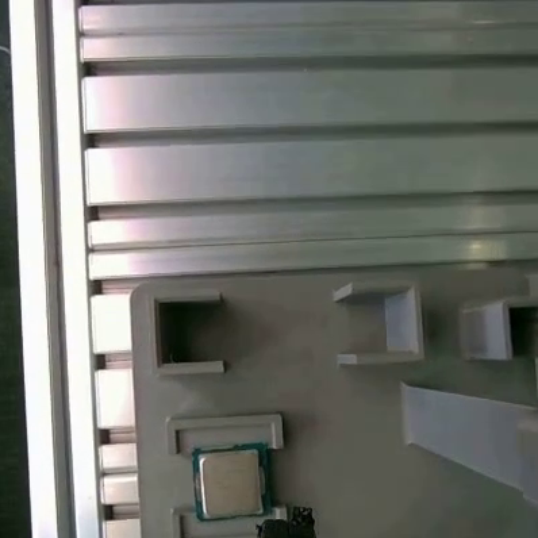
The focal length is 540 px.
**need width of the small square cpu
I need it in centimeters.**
3.6 cm, roughly.

